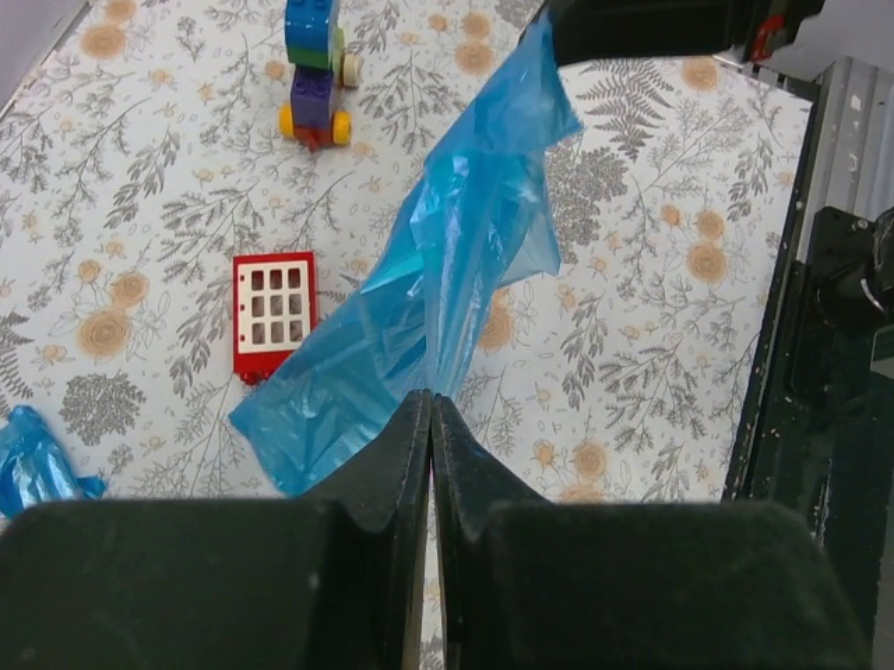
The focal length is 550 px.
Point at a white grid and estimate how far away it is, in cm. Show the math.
Location: (284, 327)
Edges: (270, 263), (274, 351)
Size in pixels = sqrt((274 - 270)^2 + (351 - 263)^2) = 88 px
Real size ≈ 7.2 cm
Distance = focal length * real size / size in pixels = 550 * 7.2 / 88 = 45.0 cm
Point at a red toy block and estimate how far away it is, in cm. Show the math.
Location: (274, 285)
Edges: (233, 318), (316, 318)
Size in pixels = 316 - 233 = 83 px
Real size ≈ 6.2 cm
Distance = focal length * real size / size in pixels = 550 * 6.2 / 83 = 41.1 cm
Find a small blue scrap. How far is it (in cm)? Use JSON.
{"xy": [35, 468], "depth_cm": 38.9}
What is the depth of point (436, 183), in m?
0.19
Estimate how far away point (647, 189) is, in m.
0.53
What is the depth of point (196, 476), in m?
0.42
